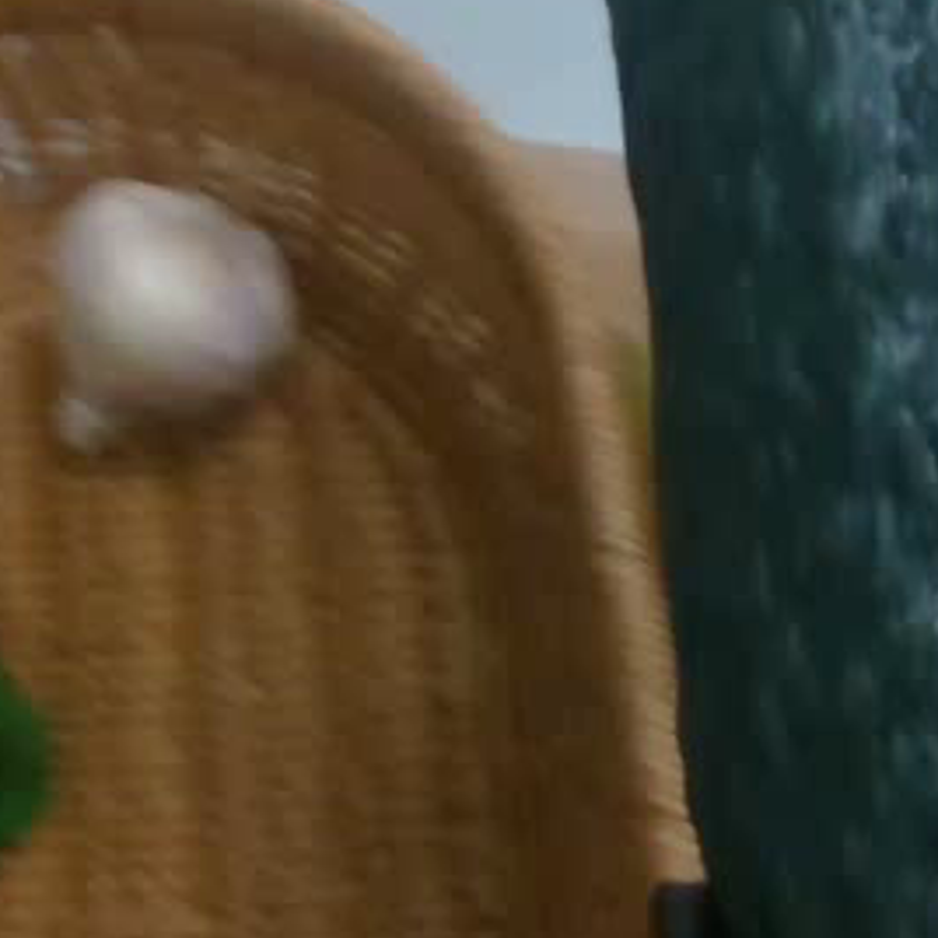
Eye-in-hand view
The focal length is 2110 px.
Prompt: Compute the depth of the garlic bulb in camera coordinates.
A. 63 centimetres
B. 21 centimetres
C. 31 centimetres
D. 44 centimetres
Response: D

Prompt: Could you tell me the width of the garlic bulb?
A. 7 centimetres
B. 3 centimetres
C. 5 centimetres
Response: C

